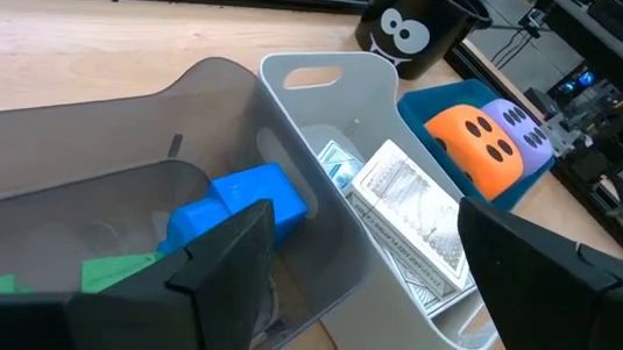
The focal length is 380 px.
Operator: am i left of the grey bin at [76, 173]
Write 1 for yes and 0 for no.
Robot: 0
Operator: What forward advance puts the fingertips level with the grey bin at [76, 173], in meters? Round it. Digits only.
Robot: 0.09
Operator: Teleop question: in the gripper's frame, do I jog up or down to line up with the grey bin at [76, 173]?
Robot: down
